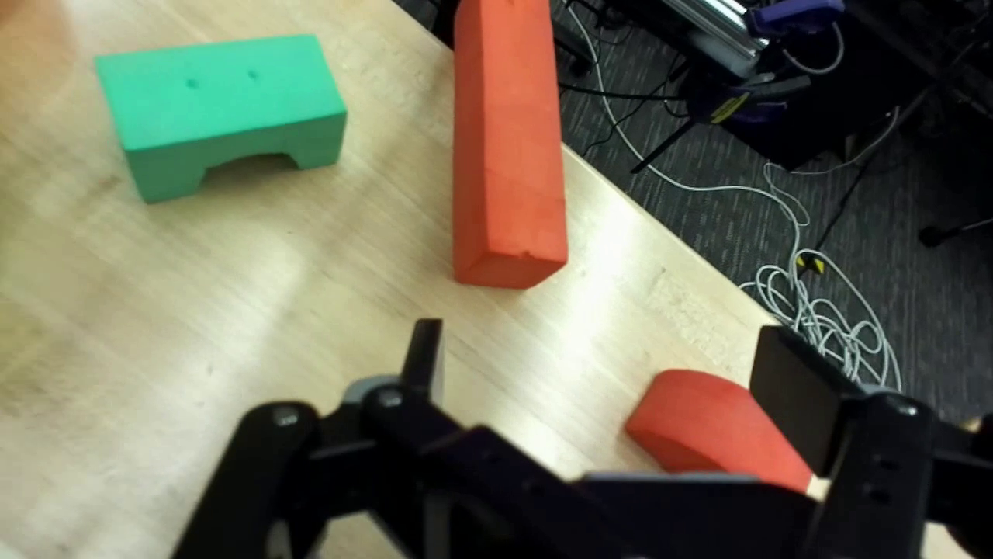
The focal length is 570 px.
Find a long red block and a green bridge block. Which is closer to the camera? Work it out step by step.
Long red block: at (517, 140), depth ~ 23.5 cm
Green bridge block: at (224, 109), depth ~ 19.5 cm
Compare the depths: 19.5 < 23.5
Answer: green bridge block
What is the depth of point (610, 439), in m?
0.247
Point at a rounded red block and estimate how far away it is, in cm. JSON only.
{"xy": [698, 424], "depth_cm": 23.3}
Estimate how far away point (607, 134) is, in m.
1.683
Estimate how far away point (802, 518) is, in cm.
8.6
